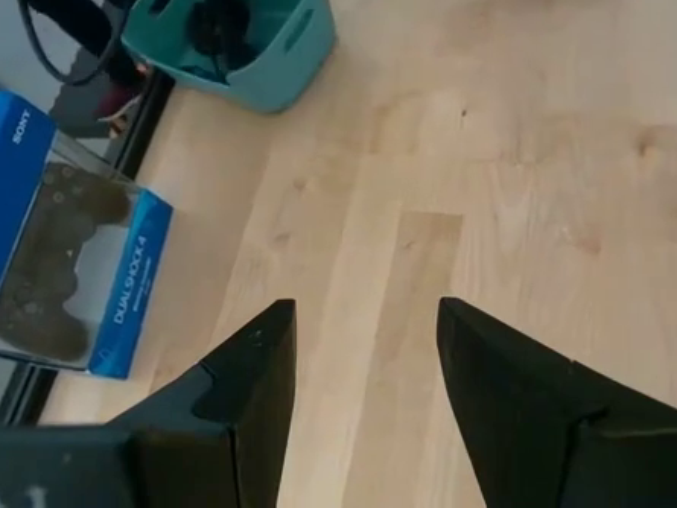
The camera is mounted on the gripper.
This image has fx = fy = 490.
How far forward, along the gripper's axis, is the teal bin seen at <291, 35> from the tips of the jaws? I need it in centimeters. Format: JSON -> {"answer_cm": 35.7}
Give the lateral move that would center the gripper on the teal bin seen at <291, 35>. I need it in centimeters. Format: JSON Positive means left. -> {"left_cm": 3.6}
